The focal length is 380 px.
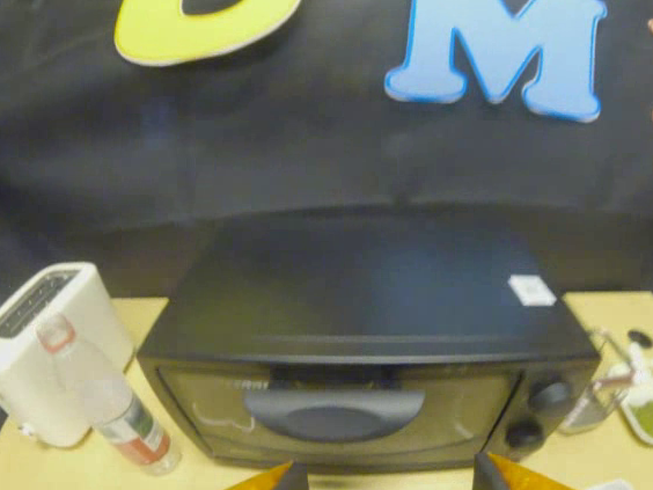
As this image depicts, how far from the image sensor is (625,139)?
1.232ft

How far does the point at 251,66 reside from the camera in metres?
0.417

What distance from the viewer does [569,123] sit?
396mm

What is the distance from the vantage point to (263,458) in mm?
256

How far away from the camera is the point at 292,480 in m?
0.112

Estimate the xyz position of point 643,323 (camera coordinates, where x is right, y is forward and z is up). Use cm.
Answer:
(48.6, 40.6, -11.7)

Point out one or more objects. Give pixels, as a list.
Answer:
- clear bottle [122,417]
- door handle [335,415]
- white toaster [45,349]
- black electric oven [358,343]

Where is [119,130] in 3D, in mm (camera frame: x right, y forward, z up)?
(-314, 474, 207)

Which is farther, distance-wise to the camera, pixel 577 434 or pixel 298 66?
pixel 298 66

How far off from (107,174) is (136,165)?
6.5 cm

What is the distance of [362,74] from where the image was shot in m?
0.411

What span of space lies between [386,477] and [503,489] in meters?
0.209

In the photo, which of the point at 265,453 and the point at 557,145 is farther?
the point at 557,145

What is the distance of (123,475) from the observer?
0.253 metres

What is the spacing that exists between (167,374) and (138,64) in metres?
0.474

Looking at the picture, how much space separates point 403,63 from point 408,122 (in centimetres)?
8.8

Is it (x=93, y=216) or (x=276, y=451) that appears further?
(x=93, y=216)

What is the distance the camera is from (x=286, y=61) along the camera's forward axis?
411mm
